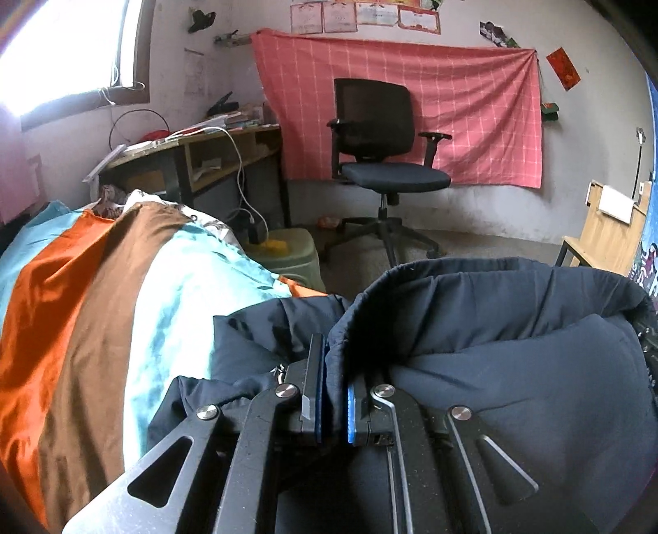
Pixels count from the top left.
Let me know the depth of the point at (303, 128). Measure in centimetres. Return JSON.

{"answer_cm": 127.7}

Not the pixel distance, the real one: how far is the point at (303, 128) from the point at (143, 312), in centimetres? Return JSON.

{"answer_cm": 139.0}

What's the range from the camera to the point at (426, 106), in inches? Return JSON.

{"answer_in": 45.9}

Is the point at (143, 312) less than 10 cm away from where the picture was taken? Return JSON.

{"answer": false}

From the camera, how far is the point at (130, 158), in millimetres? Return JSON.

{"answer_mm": 442}

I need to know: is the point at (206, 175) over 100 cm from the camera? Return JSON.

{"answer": false}

